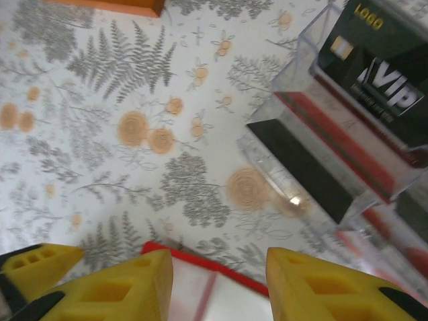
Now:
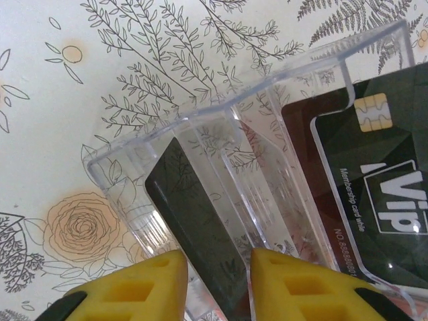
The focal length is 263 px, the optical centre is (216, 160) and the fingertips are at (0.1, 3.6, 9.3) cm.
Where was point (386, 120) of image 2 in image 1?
[347, 48]
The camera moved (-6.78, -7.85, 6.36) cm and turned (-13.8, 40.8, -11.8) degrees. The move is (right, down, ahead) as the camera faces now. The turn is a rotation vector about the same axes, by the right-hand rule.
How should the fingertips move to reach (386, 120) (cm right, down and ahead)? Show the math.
Match in image 1: (347, 48)
Lens distortion: small
With the camera's turn undone = (347, 48) rotated by (13.8, -40.8, 11.8) degrees = (180, -8)
Shift in x = 180 − 386 = -206 px
Pixels from centre = 180 − 216 = -36 px
Depth = (focal length × move right − pixels from centre × move ahead) ÷ shift = (263 × (-6.78) − (-36) × 6.36) ÷ (-206) = (-1783.14 − (-228.96)) ÷ (-206) = -1554.18 ÷ (-206) = 7.5 cm
Right of the camera = (x − centre x) × depth ÷ focal length = (386 − 216) × 7.5 ÷ 263 = 4.8 cm
Down from the camera = (y − centre y) × depth ÷ focal length = (120 − 160) × 7.5 ÷ 263 = -1.1 cm
Offset = (right, down, depth) − fingertips = (4.8, -1.1, 7.5) − (0.1, 3.6, 9.3) = (4.7, -4.7, -1.8) cm
Between the fingers? no
